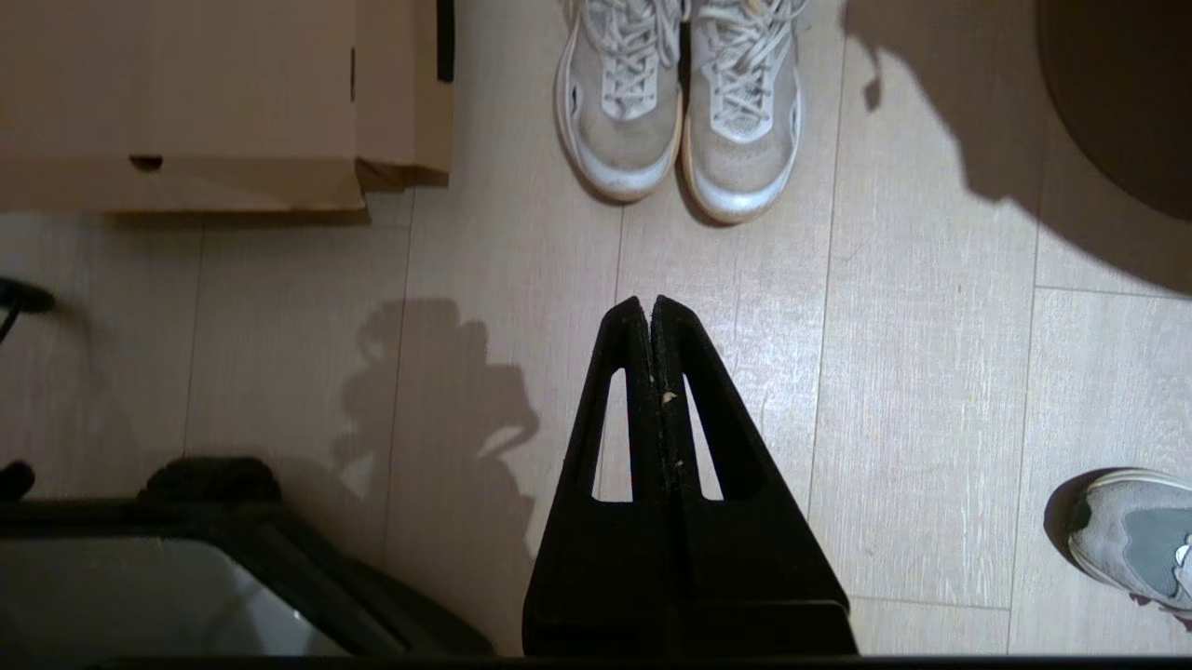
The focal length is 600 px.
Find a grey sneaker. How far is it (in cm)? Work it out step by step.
Position in the image: (1131, 517)
Edges: (1130, 470), (1130, 592)
Size in the image = 592 - 470 = 122 px
Actual size ≈ 10.8 cm
Distance = focal length · actual size / size in the image = 600 · 10.8 / 122 = 53.1 cm
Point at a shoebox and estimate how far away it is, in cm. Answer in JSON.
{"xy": [234, 105], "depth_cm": 45.8}
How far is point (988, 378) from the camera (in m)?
0.586
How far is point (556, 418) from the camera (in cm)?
58.6
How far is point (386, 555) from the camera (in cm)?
58.4
